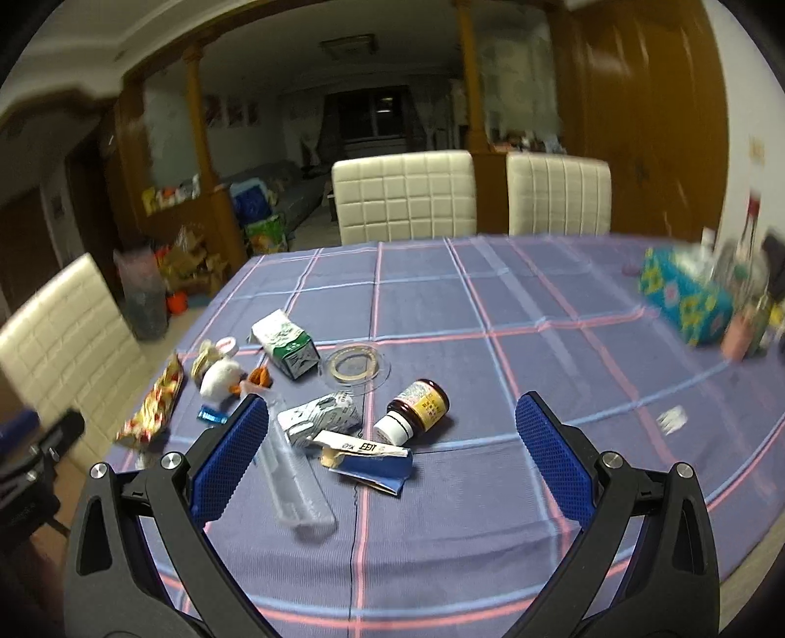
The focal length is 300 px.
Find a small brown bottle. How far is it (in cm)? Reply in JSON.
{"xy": [415, 411], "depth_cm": 25.2}
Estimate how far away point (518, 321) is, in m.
0.408
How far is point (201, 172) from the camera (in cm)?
183.1
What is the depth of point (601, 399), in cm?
27.0
